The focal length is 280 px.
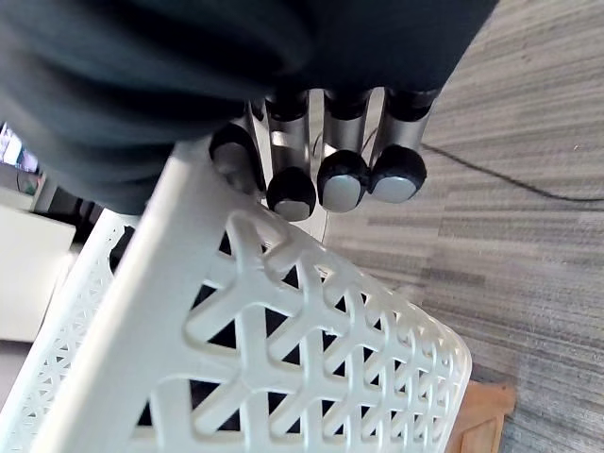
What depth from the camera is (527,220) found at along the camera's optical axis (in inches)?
22.17

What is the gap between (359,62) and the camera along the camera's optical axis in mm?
62

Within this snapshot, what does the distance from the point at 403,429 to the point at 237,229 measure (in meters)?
0.144

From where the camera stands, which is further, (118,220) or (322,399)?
(118,220)

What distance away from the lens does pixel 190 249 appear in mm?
64

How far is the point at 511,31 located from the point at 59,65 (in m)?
1.002

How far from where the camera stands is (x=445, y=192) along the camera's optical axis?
70.3cm

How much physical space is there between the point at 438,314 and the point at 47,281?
753 millimetres

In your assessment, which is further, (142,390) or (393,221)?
(393,221)

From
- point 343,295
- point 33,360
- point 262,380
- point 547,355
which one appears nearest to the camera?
point 262,380

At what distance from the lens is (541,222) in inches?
21.48

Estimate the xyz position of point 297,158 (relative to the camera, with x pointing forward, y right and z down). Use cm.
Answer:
(10.3, 0.1, -2.9)

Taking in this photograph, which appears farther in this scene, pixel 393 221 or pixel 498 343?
pixel 393 221

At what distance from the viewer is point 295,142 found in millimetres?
101

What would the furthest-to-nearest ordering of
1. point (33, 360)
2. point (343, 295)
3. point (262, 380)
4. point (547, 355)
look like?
point (547, 355) > point (33, 360) > point (343, 295) > point (262, 380)

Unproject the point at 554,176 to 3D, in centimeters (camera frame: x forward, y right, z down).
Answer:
(55.2, 50.6, -11.9)

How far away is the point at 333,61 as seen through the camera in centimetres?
6.1

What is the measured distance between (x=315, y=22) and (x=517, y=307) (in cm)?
65.7

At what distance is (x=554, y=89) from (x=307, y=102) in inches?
31.07

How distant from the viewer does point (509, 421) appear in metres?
0.491

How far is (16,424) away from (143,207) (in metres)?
0.233

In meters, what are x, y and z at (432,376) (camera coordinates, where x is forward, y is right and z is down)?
(0.163, 0.079, 0.079)

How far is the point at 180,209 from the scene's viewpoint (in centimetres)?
6.4
